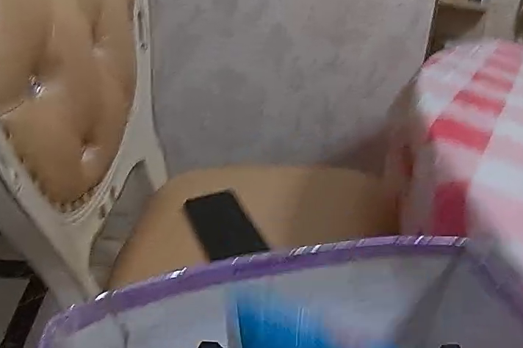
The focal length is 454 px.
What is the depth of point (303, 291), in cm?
25.1
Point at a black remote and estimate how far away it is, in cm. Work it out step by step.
Position in the image: (226, 228)
Opposite edges: (198, 241), (248, 214)
Size in pixels = sqrt((248 - 198)^2 + (241 - 214)^2) = 57 px
Physical size ≈ 8.0 cm
Depth = focal length * physical size / size in pixels = 454 * 8.0 / 57 = 63.7 cm
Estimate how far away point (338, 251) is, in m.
0.243
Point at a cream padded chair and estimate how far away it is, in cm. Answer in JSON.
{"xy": [41, 58], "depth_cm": 35.2}
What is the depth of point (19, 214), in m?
0.340
